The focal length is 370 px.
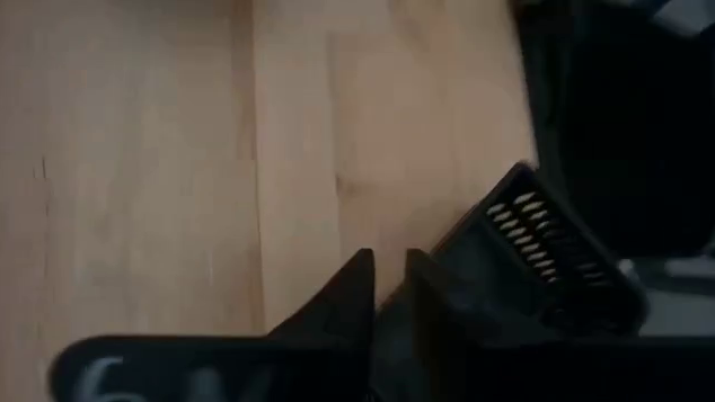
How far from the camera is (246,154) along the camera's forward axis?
0.228 m

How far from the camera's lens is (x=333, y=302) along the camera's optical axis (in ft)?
0.231

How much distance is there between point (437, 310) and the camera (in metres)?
0.074

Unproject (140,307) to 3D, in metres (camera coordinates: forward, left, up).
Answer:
(0.198, 0.119, -0.059)

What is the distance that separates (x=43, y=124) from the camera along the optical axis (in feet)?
0.661

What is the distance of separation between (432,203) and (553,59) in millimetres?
158

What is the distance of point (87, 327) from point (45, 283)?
0.031 m

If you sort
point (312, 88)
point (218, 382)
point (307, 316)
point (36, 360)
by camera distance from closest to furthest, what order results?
point (218, 382) → point (307, 316) → point (36, 360) → point (312, 88)

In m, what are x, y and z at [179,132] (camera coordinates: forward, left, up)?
(0.220, 0.107, 0.041)

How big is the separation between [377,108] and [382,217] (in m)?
0.078

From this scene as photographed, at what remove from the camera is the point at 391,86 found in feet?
0.867

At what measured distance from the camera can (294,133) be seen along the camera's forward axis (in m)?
0.239

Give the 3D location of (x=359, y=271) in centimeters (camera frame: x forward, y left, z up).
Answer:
(8.6, 0.0, -1.7)

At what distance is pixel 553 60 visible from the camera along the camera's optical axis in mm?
288

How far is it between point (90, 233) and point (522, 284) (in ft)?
0.869

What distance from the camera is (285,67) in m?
0.246

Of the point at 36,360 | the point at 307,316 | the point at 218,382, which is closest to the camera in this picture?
the point at 218,382

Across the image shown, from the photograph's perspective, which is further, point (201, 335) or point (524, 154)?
point (524, 154)

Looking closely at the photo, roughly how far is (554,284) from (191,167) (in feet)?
0.799

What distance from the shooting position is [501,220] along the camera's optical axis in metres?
0.236

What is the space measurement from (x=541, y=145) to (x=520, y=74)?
0.061 metres

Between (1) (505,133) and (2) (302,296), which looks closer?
(2) (302,296)

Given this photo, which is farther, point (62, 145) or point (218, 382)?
point (62, 145)
